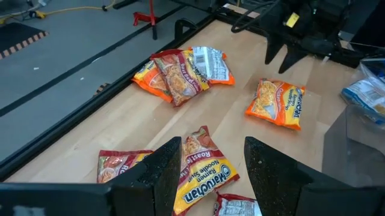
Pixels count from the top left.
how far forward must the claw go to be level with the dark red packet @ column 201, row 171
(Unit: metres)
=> 0.161 m
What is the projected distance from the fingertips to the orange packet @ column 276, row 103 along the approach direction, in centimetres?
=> 32.9 cm
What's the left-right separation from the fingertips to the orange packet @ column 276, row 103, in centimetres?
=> right by 17.9 cm
